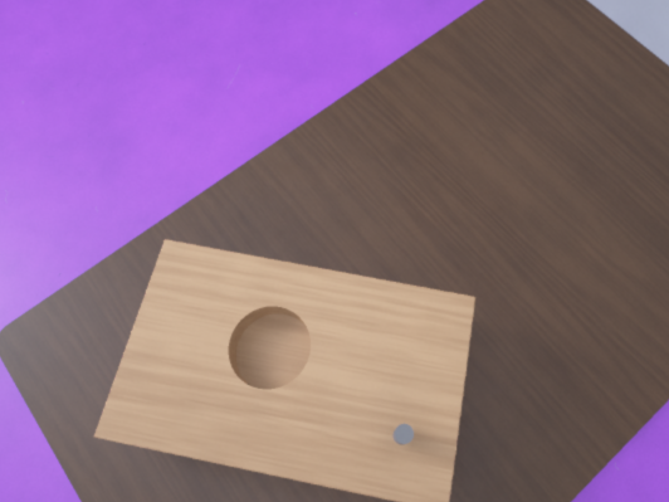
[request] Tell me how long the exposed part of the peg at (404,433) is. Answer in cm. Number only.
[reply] 2.7
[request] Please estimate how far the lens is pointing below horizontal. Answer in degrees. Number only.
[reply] 70
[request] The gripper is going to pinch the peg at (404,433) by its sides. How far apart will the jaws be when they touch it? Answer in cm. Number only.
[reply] 0.8
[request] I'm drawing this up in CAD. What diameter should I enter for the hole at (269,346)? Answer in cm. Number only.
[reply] 3.9
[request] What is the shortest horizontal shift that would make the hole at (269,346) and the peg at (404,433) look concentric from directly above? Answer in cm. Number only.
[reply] 7.3
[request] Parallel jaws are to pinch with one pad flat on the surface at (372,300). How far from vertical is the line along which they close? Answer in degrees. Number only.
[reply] 0
